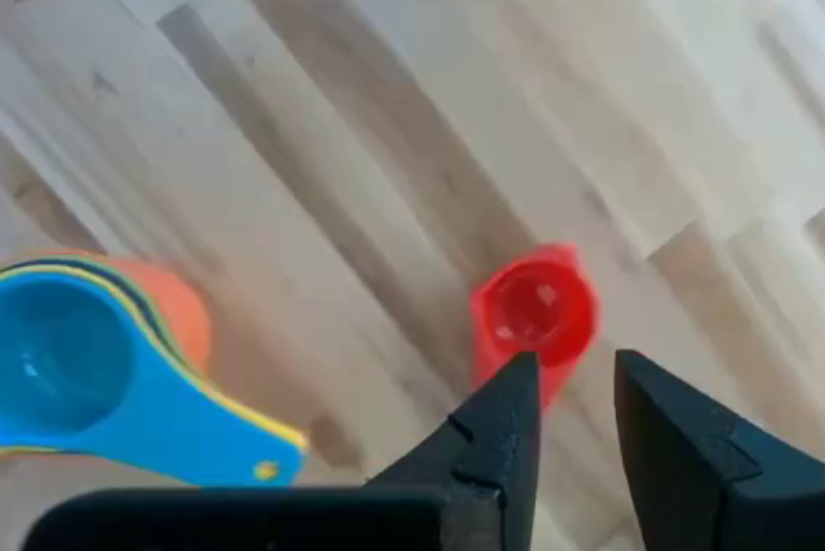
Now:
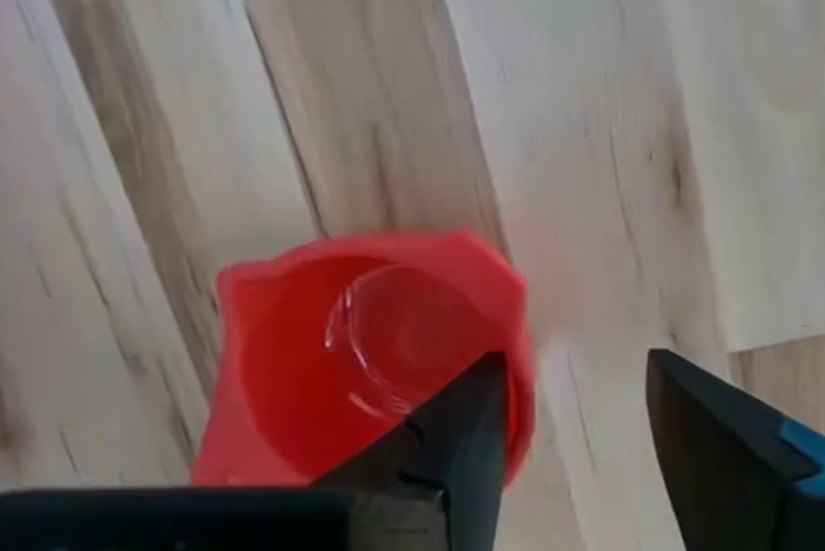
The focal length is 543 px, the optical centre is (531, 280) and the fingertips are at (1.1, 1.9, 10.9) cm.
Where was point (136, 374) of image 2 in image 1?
[407, 390]
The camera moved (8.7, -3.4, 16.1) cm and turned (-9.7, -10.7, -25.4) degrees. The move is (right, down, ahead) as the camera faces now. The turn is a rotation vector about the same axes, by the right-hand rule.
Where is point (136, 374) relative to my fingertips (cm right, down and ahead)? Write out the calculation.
Match in image 1: (407, 390)
Lens distortion: small
Without the rotation = (407, 390) rotated by (9.7, 10.7, 25.4) degrees = (495, 258)
Shift in x = 495 − 136 = 359 px
Pixels from centre = 495 − 531 = -36 px
Depth = (focal length × move right − pixels from centre × move ahead) / shift = (543 × 8.7 − (-36) × 16.1) / 359 = (4724.1 − (-579.6)) / 359 = 5303.7 / 359 = 14.8 cm
Right of the camera = (x − centre x) × depth / focal length = (136 − 531) × 14.8 / 543 = -10.8 cm
Down from the camera = (y − centre y) × depth / focal length = (374 − 280) × 14.8 / 543 = 2.6 cm
From the fingertips = (right, down, depth) − fingertips = (-10.8, 2.6, 14.8) − (1.1, 1.9, 10.9) = (-11.9, 0.7, 3.9) cm
Between the fingers? no
